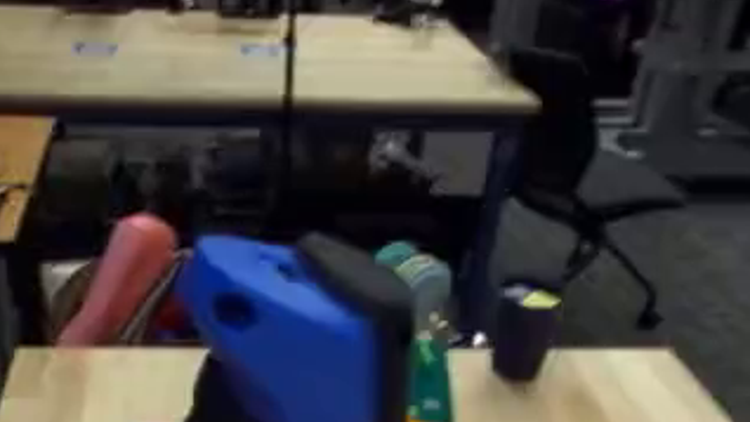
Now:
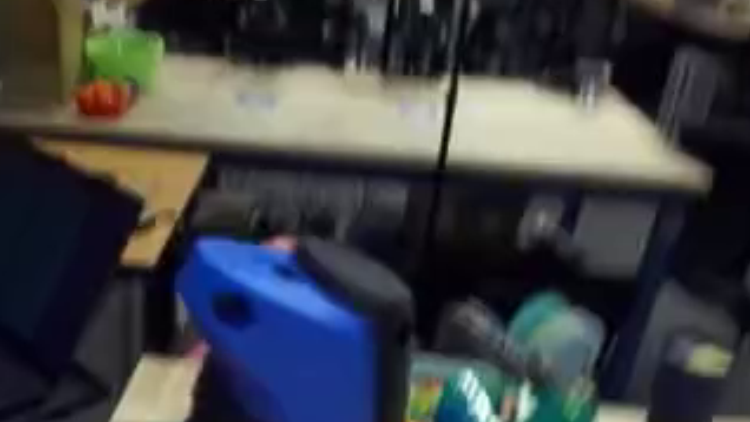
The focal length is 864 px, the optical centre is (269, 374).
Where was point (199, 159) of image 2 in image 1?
[45, 121]
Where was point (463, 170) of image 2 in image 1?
[309, 112]
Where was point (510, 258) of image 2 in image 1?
[363, 190]
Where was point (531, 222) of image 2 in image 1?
[380, 148]
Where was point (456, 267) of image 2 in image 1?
[312, 206]
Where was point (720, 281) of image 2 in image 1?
[555, 198]
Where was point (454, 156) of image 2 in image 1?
[298, 100]
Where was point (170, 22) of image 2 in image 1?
out of view
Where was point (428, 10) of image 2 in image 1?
out of view
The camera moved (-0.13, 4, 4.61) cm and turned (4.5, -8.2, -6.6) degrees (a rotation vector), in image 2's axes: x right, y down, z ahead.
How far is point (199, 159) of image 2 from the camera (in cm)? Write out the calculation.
Same point in image 1: (45, 121)
Lens distortion: small
Without the rotation = (45, 121) rotated by (-4.5, 8.2, 6.6) degrees = (201, 182)
Shift in y = 182 - 159 = 23 px
Pixels from centre = 182 - 374 = -192 px
Depth = (focal length * move down - pixels from centre * move ahead) / shift = (864 * 4 - (-192) * 4.61) / 23 = (3456 - (-885.12)) / 23 = 4341.12 / 23 = 188.7 cm
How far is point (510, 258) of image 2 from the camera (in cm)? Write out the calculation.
Same point in image 1: (363, 190)
Lens distortion: small
Without the rotation = (363, 190) rotated by (-4.5, 8.2, 6.6) degrees = (506, 275)
Shift in y = 275 - 258 = 17 px
Pixels from centre = 275 - 374 = -99 px
Depth = (focal length * move down - pixels from centre * move ahead) / shift = (864 * 4 - (-99) * 4.61) / 17 = (3456 - (-456.39)) / 17 = 3912.39 / 17 = 230.1 cm
